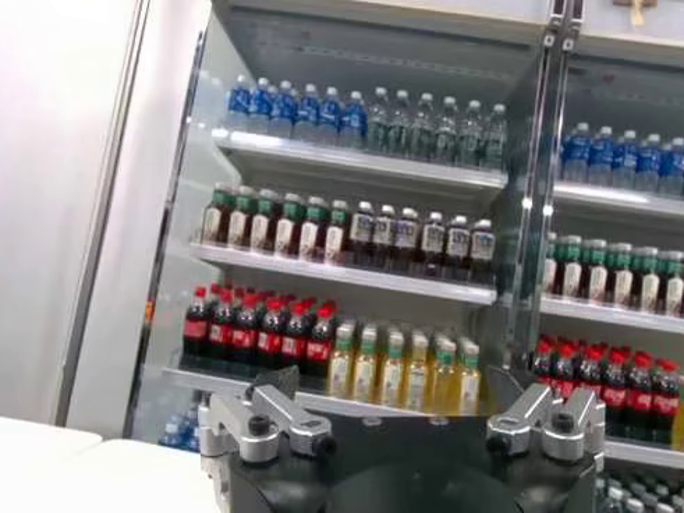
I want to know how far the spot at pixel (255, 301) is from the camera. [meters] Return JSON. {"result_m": 1.35}
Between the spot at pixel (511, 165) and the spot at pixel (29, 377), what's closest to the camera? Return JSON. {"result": "spot at pixel (511, 165)"}
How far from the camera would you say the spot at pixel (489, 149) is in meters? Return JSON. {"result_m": 1.35}
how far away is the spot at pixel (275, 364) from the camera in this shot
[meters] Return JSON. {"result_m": 1.29}
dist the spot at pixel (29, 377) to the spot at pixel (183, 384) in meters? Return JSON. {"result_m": 1.12}
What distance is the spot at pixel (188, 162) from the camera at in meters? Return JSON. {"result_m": 1.33}
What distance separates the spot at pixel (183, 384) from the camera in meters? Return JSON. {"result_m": 1.28}
